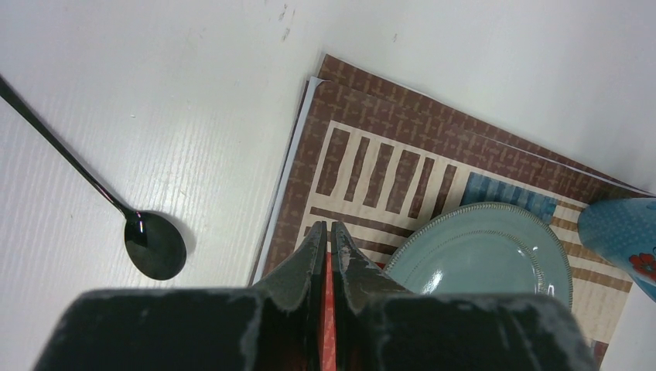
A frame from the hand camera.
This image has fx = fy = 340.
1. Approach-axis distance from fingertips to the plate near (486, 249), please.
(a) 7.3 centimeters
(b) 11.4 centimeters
(a)
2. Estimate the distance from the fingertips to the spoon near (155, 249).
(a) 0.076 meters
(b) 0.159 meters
(b)
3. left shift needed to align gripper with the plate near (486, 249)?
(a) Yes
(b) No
(b)
